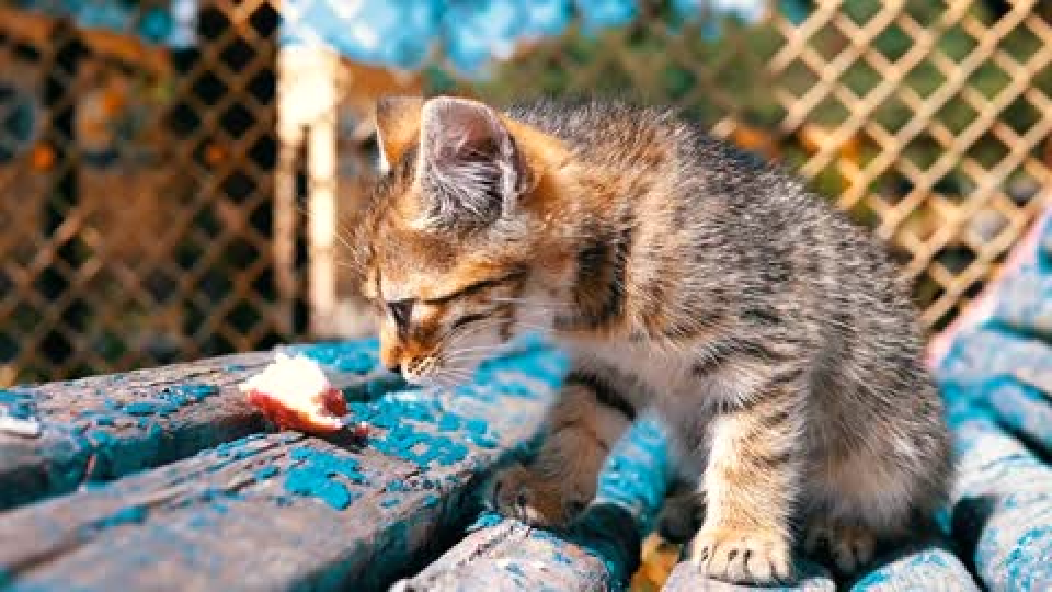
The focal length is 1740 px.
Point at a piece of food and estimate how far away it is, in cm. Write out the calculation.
Location: (296, 395)
Opposite edges: (250, 378), (342, 422)
Apparent size = sqrt((342 - 250)^2 + (422 - 378)^2) = 102 px
Physical size: about 3.1 cm
Distance from the camera = focal length * physical size / apparent size = 1740 * 3.1 / 102 = 52.9 cm
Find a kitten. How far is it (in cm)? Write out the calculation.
Location: (660, 321)
Opposite edges: (380, 145), (945, 492)
Apparent size = sqrt((945 - 380)^2 + (492 - 145)^2) = 663 px
Physical size: about 21.8 cm
Distance from the camera = focal length * physical size / apparent size = 1740 * 21.8 / 663 = 57.2 cm
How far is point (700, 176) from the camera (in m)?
0.584
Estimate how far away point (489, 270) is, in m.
0.565
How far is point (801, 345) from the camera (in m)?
0.562
